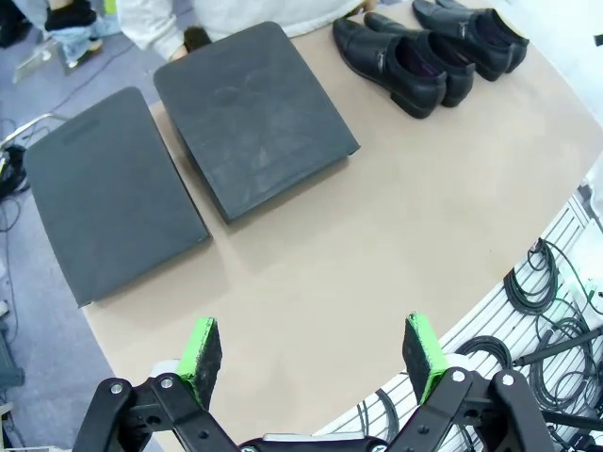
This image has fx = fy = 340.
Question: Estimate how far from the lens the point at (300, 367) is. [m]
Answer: 0.444 m

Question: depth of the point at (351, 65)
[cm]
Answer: 57.6 cm

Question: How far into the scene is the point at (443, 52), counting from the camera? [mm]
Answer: 521 mm

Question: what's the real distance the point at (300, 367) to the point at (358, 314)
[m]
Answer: 0.111 m

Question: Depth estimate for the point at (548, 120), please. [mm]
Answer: 603 mm

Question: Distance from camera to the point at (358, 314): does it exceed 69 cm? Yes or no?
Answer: no

